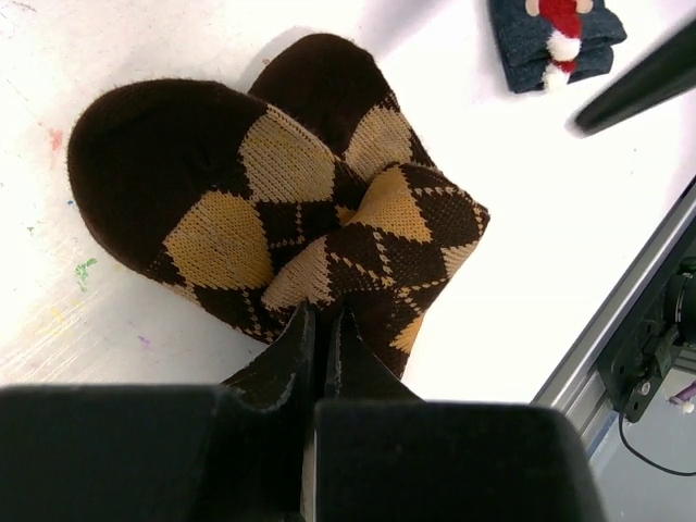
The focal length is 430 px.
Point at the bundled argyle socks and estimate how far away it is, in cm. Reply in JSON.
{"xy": [295, 218], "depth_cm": 14.8}
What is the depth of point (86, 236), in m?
0.131
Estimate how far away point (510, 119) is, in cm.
21.9
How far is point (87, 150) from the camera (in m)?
0.110
